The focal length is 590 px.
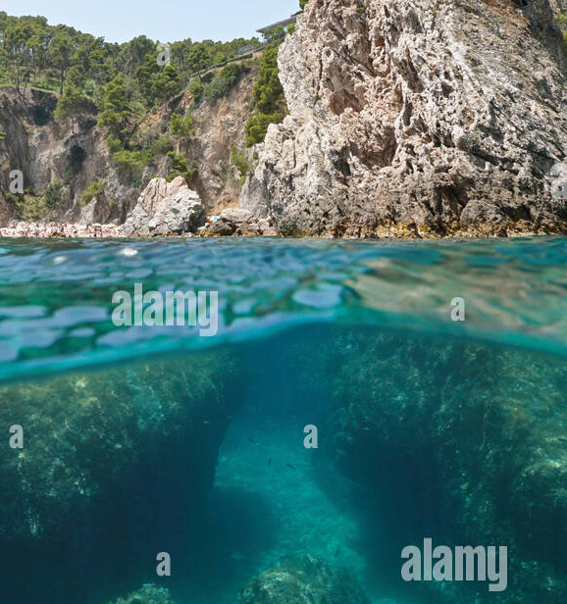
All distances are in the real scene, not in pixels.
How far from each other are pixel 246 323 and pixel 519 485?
500 cm

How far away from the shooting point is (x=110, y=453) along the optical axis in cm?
953

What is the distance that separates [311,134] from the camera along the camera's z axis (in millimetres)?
23252

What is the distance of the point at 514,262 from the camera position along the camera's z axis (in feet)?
39.4

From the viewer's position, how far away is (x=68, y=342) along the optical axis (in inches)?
336

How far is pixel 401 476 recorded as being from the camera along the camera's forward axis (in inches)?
488

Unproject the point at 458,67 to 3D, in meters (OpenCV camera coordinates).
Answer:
(4.76, -6.68, 19.22)

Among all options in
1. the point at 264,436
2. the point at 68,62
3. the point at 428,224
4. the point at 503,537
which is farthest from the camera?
the point at 68,62

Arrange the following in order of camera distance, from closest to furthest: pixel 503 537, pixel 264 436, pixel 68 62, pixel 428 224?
1. pixel 503 537
2. pixel 428 224
3. pixel 264 436
4. pixel 68 62

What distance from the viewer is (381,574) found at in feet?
38.9

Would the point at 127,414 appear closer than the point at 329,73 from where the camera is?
Yes

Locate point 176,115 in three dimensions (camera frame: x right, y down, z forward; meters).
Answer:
(-9.20, -15.18, 49.25)

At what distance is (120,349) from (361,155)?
47.1 ft

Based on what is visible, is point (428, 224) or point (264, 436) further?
point (264, 436)

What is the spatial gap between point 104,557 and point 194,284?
16.0 ft

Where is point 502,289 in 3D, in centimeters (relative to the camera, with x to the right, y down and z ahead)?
(348, -13, 1082)

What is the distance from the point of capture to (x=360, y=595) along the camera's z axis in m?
9.54

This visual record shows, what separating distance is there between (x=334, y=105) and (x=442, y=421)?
15618 mm

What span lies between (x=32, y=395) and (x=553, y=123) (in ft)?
53.1

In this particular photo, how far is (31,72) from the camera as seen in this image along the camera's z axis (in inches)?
2708

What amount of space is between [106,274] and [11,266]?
1980 mm

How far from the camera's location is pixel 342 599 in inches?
351

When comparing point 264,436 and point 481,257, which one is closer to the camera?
point 481,257
